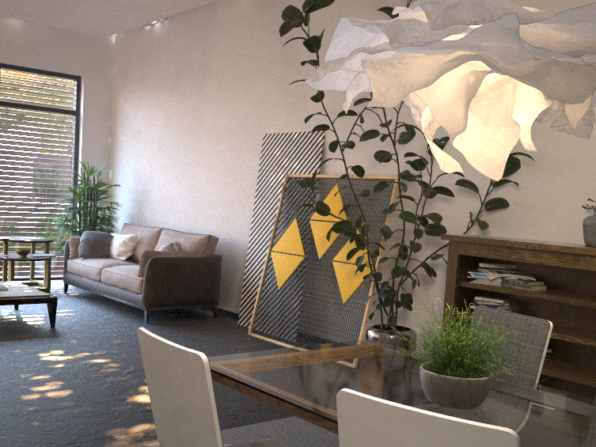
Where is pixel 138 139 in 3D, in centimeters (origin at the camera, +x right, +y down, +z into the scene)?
(-219, -114, 961)

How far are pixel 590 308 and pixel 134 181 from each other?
6.65 meters

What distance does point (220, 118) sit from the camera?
8.07 metres

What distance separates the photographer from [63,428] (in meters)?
3.83

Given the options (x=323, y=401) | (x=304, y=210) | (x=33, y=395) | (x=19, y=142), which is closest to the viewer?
(x=323, y=401)

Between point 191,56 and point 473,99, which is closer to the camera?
point 473,99

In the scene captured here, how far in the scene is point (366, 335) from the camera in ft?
18.0

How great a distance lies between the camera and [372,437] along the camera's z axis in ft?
5.18

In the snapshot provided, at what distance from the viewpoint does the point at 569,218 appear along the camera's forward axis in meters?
4.78

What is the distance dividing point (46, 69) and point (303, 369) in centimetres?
824

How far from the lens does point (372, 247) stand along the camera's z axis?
6173 mm

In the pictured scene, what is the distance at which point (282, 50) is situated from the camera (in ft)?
23.7

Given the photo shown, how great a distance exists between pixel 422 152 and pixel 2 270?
233 inches

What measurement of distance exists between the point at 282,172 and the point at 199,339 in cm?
187

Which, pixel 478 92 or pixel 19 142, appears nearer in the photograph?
pixel 478 92

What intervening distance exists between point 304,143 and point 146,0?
8.39 ft

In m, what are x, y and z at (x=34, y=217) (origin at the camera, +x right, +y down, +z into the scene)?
(-3.70, -0.08, 9.78)

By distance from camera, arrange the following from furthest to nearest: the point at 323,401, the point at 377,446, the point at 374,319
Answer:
the point at 374,319, the point at 323,401, the point at 377,446

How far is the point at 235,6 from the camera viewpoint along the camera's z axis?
311 inches

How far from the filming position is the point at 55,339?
6060 millimetres

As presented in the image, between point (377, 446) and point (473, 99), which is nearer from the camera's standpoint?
point (377, 446)

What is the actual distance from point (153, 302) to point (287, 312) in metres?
1.51

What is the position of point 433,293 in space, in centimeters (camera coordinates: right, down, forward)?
(109, 56, 564)
